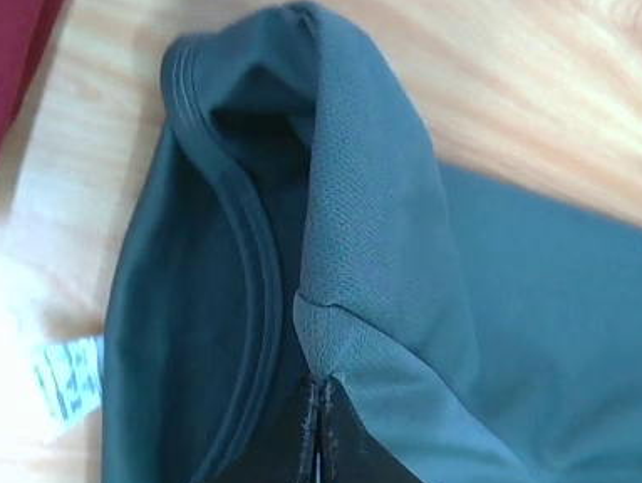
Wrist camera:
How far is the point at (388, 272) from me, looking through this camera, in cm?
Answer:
~16.7 cm
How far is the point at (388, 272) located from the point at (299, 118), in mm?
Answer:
~58 mm
